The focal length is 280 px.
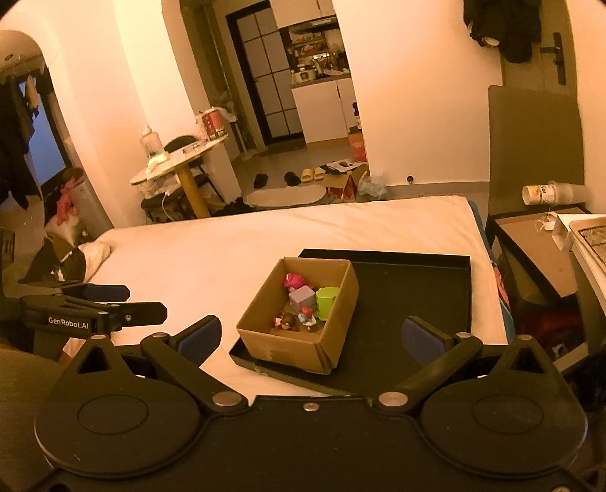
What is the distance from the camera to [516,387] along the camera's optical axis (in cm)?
4.9

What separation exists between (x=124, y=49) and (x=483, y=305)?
2687mm

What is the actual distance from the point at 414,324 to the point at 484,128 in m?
1.79

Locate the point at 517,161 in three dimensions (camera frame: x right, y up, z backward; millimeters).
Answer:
(653, 276, -682)

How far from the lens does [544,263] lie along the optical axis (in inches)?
20.11

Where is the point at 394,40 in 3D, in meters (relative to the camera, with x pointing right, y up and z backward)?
(0.464, 1.163, -1.199)

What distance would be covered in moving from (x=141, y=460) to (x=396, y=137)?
1.81 meters

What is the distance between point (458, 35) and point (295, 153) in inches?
84.74

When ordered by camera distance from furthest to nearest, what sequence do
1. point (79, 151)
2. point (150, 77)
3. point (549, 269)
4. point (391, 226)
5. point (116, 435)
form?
point (150, 77) → point (79, 151) → point (391, 226) → point (549, 269) → point (116, 435)

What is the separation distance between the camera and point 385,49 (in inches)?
49.27

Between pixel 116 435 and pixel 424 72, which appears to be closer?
pixel 116 435

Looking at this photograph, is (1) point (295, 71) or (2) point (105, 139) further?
(1) point (295, 71)

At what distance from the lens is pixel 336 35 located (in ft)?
8.14

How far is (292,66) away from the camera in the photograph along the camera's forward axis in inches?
111.33

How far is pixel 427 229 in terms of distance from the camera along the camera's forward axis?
2.363 ft

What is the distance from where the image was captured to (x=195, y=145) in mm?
1261

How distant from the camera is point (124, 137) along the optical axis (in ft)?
5.43
